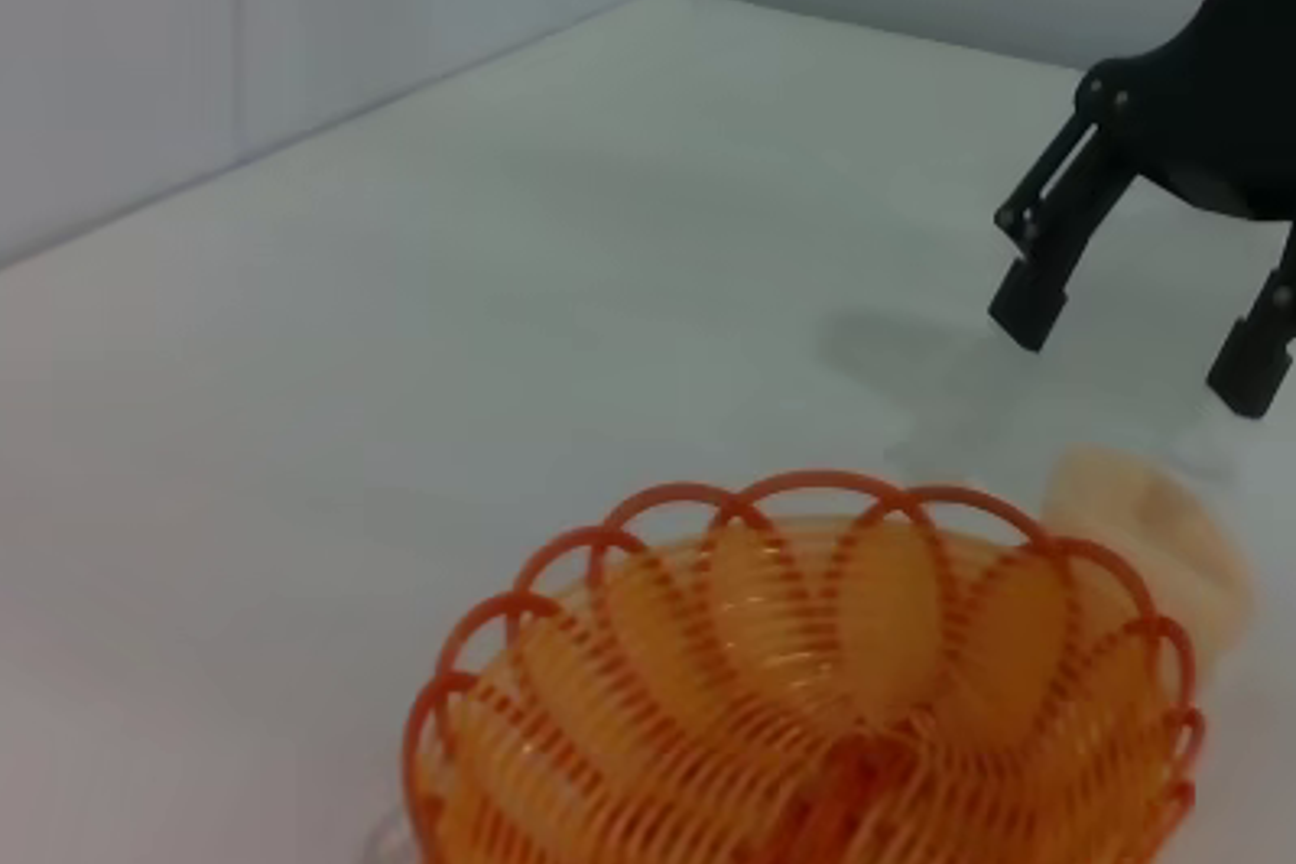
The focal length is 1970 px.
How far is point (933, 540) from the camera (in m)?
0.417
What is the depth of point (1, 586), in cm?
42.8
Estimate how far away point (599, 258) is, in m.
0.638
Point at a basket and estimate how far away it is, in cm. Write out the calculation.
Position in the image: (479, 810)
Endpoints: (404, 768), (1190, 768)
Apparent size = 1190 - 404 = 786 px
True size ≈ 13.1 cm
Depth = focal length · true size / apparent size = 1970 · 13.1 / 786 = 32.8 cm
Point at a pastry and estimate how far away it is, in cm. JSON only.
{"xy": [1161, 531], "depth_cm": 44.4}
